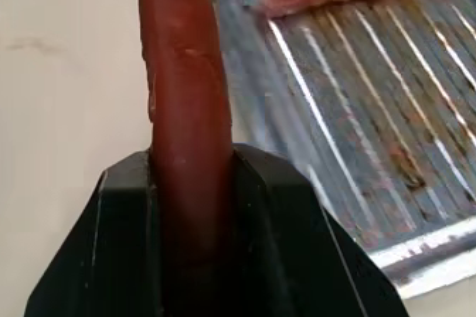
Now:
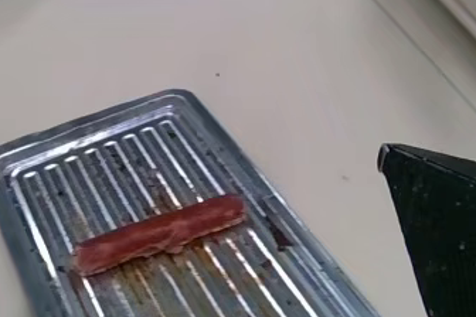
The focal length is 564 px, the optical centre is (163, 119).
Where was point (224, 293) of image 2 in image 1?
[431, 44]
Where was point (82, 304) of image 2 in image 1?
[268, 45]
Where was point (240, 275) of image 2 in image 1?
[452, 27]
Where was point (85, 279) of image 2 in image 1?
[271, 21]
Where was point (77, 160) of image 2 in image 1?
out of view
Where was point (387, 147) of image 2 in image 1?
on the gripper
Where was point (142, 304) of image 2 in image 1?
[334, 49]
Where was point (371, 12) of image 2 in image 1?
out of view
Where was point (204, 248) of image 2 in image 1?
out of view
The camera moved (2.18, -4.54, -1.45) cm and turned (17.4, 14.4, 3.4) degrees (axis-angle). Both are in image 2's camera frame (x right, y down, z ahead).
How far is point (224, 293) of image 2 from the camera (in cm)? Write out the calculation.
Same point in image 1: (431, 44)
Lens distortion: small
Without the rotation = (431, 44) rotated by (-17.4, -14.4, -3.4) degrees = (273, 206)
Disparity in y = 206 - 293 = -87 px
Pixels from centre = 206 - 119 = 87 px
Depth = (focal length * move down - pixels from centre * move ahead) / disparity = (564 * (-4.54) - 87 * (-1.45)) / (-87) = (-2560.56 - (-126.15)) / (-87) = -2434.41 / (-87) = 28.0 cm
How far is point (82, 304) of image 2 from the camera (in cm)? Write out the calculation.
Same point in image 1: (268, 45)
Lens distortion: small
Without the rotation = (268, 45) rotated by (-17.4, -14.4, -3.4) degrees = (125, 216)
Disparity in y = 216 - 304 = -88 px
Pixels from centre = 216 - 119 = 97 px
Depth = (focal length * move down - pixels from centre * move ahead) / disparity = (564 * (-4.54) - 97 * (-1.45)) / (-88) = (-2560.56 - (-140.65)) / (-88) = -2419.91 / (-88) = 27.5 cm
